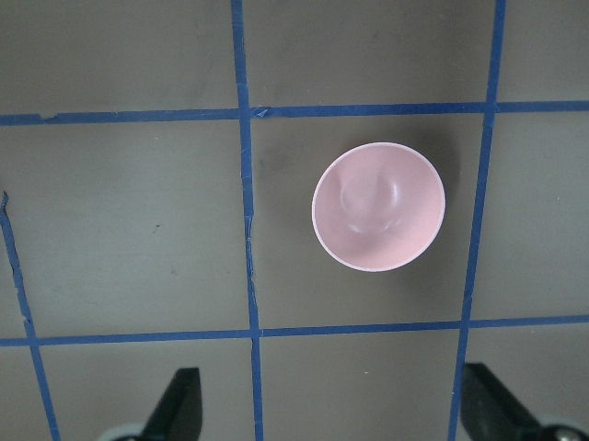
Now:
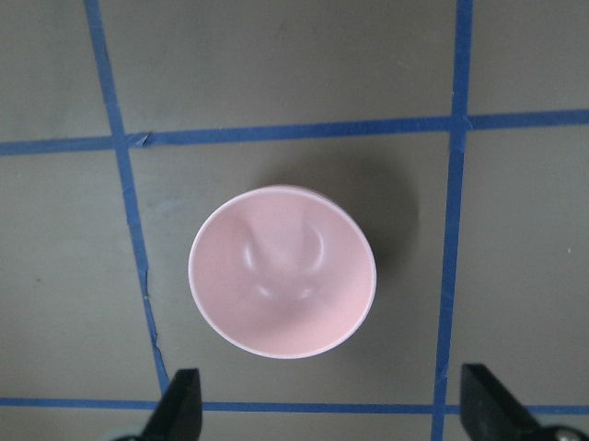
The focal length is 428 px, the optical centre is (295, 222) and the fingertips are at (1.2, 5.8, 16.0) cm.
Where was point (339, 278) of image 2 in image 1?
[407, 217]
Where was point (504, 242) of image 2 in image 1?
[516, 193]
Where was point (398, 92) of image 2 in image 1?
[452, 84]
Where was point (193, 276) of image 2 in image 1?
[315, 209]
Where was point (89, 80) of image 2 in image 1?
[226, 65]
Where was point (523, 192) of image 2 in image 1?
[529, 157]
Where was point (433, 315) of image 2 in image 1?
[465, 248]
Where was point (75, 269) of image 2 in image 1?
[191, 215]
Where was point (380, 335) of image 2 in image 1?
[426, 265]
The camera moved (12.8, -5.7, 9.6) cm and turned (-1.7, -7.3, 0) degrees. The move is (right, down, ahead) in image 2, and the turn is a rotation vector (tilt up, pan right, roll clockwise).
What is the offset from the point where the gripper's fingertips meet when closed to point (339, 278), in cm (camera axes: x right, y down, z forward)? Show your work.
Same point in image 1: (407, 217)
Lens distortion: small
Corrected for the turn = (407, 217) rotated by (1.7, 7.3, 0) degrees = (468, 204)
Shift in x = 468 - 339 = 129 px
Pixels from centre = 468 - 295 = 173 px
Depth = (focal length * move right - pixels from centre * move ahead) / shift = (428 * 12.8 - 173 * 9.6) / 129 = (5478.4 - 1660.8) / 129 = 3817.6 / 129 = 29.6 cm
Right of the camera = (x - centre x) * depth / focal length = (339 - 295) * 29.6 / 428 = 3.0 cm
Down from the camera = (y - centre y) * depth / focal length = (278 - 222) * 29.6 / 428 = 3.9 cm
From the fingertips = (right, down, depth) - fingertips = (3.0, 3.9, 29.6) - (1.2, 5.8, 16.0) = (1.8, -1.9, 13.6) cm
Between the fingers? no
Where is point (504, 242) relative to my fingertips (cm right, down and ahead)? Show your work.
Same point in image 1: (516, 193)
Lens distortion: small
Corrected for the turn = (516, 193) rotated by (1.7, 7.3, 0) degrees = (591, 177)
Shift in x = 591 - 504 = 87 px
Pixels from centre = 591 - 295 = 296 px
Depth = (focal length * move right - pixels from centre * move ahead) / shift = (428 * 12.8 - 296 * 9.6) / 87 = (5478.4 - 2841.6) / 87 = 2636.8 / 87 = 30.3 cm
Right of the camera = (x - centre x) * depth / focal length = (504 - 295) * 30.3 / 428 = 14.8 cm
Down from the camera = (y - centre y) * depth / focal length = (242 - 222) * 30.3 / 428 = 1.4 cm
From the fingertips = (right, down, depth) - fingertips = (14.8, 1.4, 30.3) - (1.2, 5.8, 16.0) = (13.6, -4.4, 14.3) cm
Between the fingers? no
